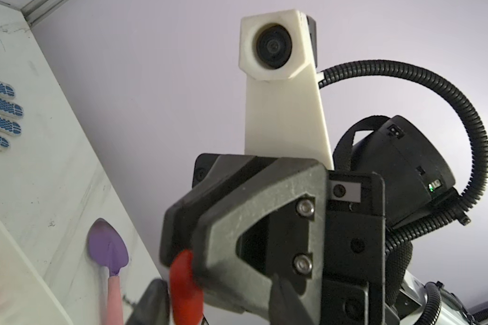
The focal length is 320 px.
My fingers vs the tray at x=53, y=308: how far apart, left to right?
left by 7.2 inches
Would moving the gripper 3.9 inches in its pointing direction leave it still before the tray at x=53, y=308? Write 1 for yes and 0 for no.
1
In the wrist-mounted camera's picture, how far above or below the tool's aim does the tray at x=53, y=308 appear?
down by 9.3 inches
